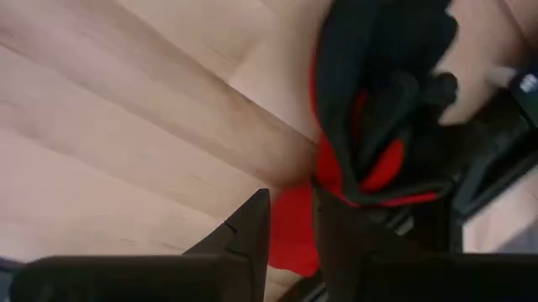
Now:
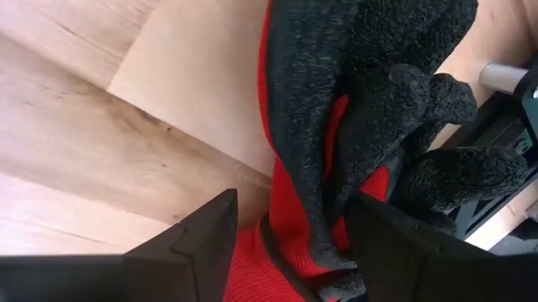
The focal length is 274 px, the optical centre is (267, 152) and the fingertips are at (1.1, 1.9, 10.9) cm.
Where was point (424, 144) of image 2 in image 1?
[428, 121]
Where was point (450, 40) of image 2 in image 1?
[440, 49]
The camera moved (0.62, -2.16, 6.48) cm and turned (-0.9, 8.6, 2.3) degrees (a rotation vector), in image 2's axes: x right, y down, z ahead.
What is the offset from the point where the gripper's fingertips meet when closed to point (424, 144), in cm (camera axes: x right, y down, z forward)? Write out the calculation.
In image 1: (428, 121)
Lens distortion: small
Corrected for the turn = (428, 121) rotated by (0.9, -8.6, -2.3) degrees = (376, 114)
Parallax in x = 376 − 424 = -48 px
Pixels from centre = 376 − 267 = 109 px
Depth = (focal length × move right − pixels from centre × move ahead) ÷ parallax = (274 × 0.62 − 109 × 6.48) ÷ (-48) = (169.88 − 706.32) ÷ (-48) = -536.44 ÷ (-48) = 11.2 cm
Right of the camera = (x − centre x) × depth ÷ focal length = (424 − 267) × 11.2 ÷ 274 = 6.4 cm
Down from the camera = (y − centre y) × depth ÷ focal length = (144 − 152) × 11.2 ÷ 274 = -0.3 cm
From the fingertips = (right, down, depth) − fingertips = (6.4, -0.3, 11.2) − (1.1, 1.9, 10.9) = (5.3, -2.2, 0.3) cm
Between the fingers? no
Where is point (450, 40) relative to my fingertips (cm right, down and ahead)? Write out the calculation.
In image 1: (440, 49)
Lens distortion: small
Corrected for the turn = (440, 49) rotated by (0.9, -8.6, -2.3) degrees = (384, 47)
Parallax in x = 384 − 450 = -66 px
Pixels from centre = 384 − 267 = 117 px
Depth = (focal length × move right − pixels from centre × move ahead) ÷ parallax = (274 × 0.62 − 117 × 6.48) ÷ (-66) = (169.88 − 758.16) ÷ (-66) = -588.28 ÷ (-66) = 8.9 cm
Right of the camera = (x − centre x) × depth ÷ focal length = (450 − 267) × 8.9 ÷ 274 = 5.9 cm
Down from the camera = (y − centre y) × depth ÷ focal length = (40 − 152) × 8.9 ÷ 274 = -3.6 cm
From the fingertips = (right, down, depth) − fingertips = (5.9, -3.6, 8.9) − (1.1, 1.9, 10.9) = (4.8, -5.5, -2.0) cm
Between the fingers? no
